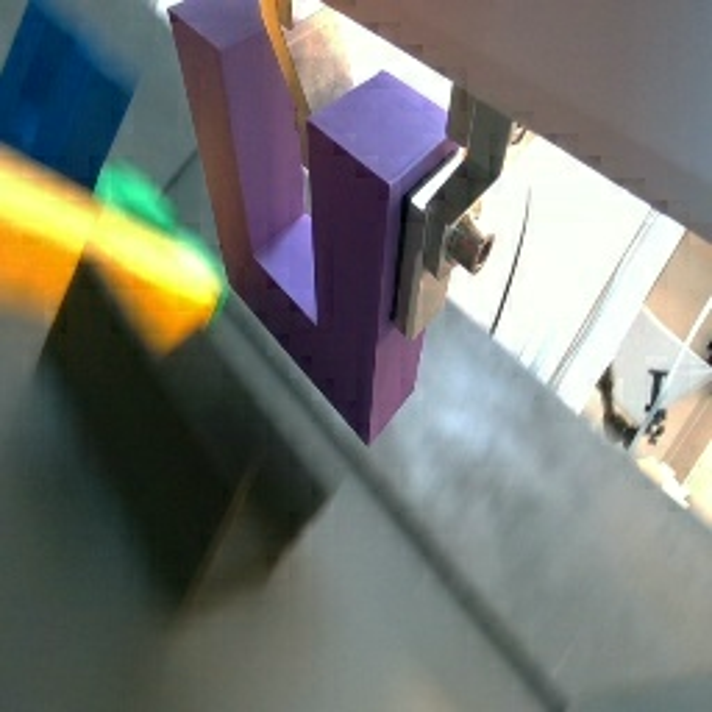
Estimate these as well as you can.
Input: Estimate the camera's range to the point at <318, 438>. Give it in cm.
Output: 37.4 centimeters
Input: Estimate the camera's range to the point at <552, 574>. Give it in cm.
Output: 34.1 centimeters
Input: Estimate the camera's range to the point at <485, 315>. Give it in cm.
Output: 54.3 centimeters
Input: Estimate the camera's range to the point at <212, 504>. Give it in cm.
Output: 14.9 centimeters
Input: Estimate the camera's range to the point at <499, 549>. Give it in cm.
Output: 34.8 centimeters
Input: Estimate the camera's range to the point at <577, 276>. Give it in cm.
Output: 49.2 centimeters
